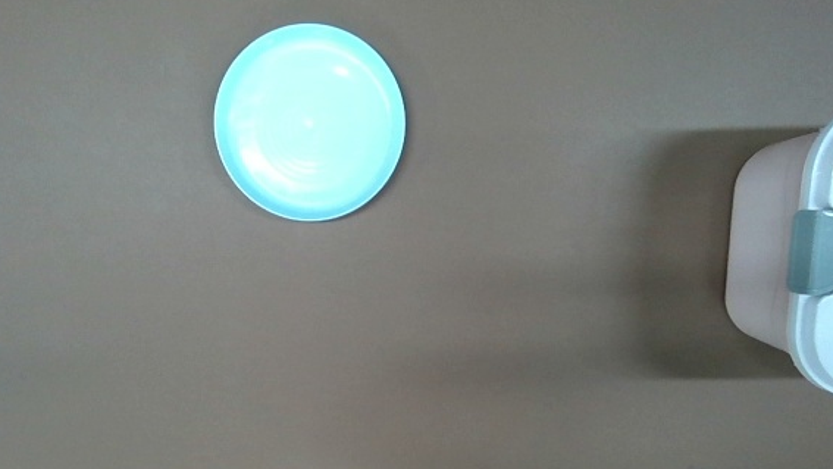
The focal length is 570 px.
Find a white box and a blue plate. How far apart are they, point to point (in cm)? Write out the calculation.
White box: pixel (799, 259), depth ≈ 43.6 cm
Blue plate: pixel (310, 122), depth ≈ 56.4 cm
Gap across the image ≈ 41.9 cm
Depth gap = 56.4 − 43.6 = 12.8 cm
Straight-line distance = √(gap across the image² + depth gap²) = √(41.9² + 12.8²) = 43.8 cm
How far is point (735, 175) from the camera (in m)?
0.574
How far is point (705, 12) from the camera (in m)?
0.550
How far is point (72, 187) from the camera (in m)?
0.577
